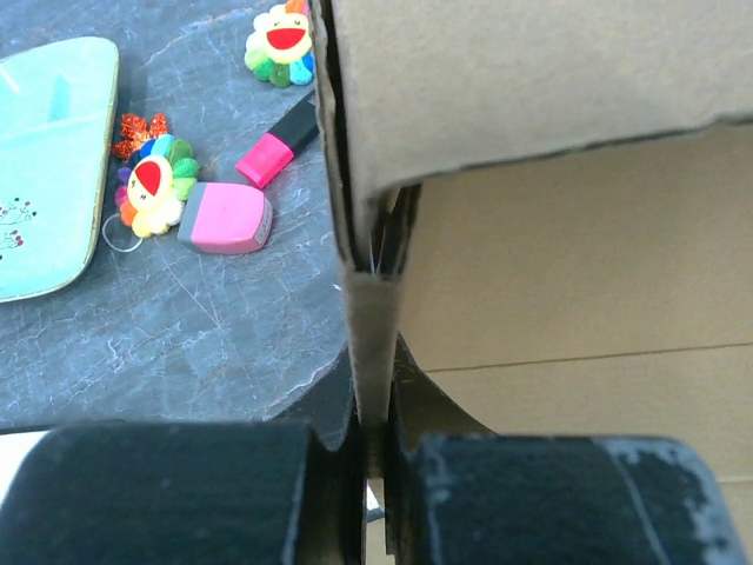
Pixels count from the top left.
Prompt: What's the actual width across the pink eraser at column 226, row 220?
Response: 0.055 metres.

